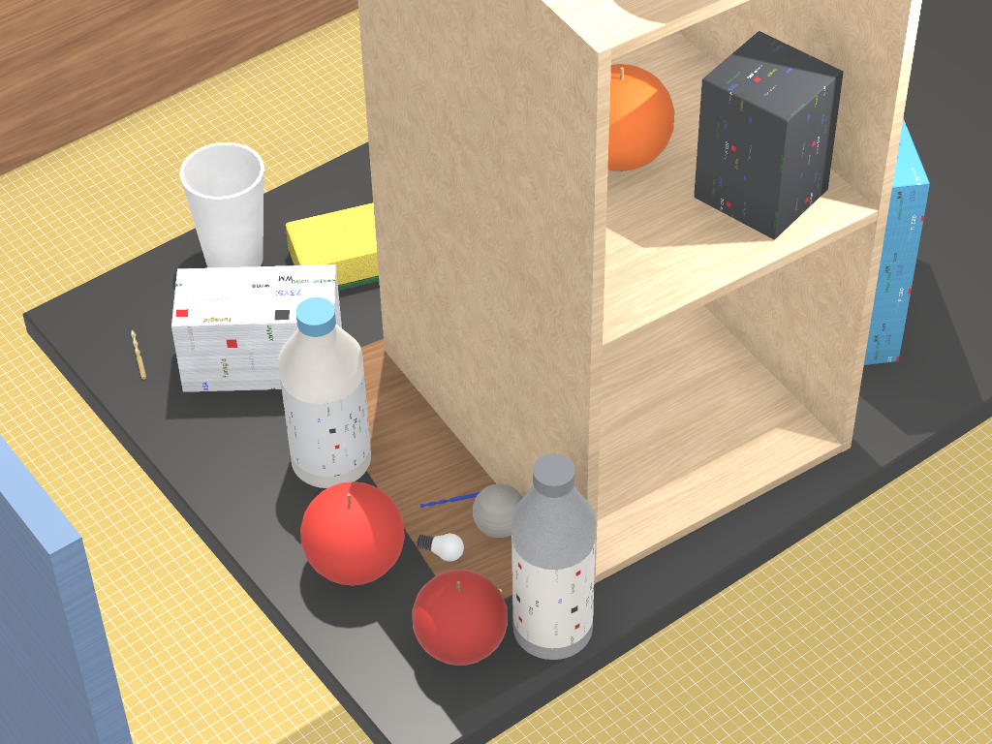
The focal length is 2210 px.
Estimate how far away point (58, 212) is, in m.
3.170
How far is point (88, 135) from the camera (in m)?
3.282
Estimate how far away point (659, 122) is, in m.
1.600
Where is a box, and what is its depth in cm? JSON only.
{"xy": [241, 322], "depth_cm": 180.9}
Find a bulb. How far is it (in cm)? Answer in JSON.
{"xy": [443, 545], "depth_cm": 172.8}
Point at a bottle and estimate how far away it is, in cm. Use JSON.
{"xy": [553, 563], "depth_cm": 159.1}
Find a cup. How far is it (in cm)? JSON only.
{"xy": [227, 202], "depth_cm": 187.9}
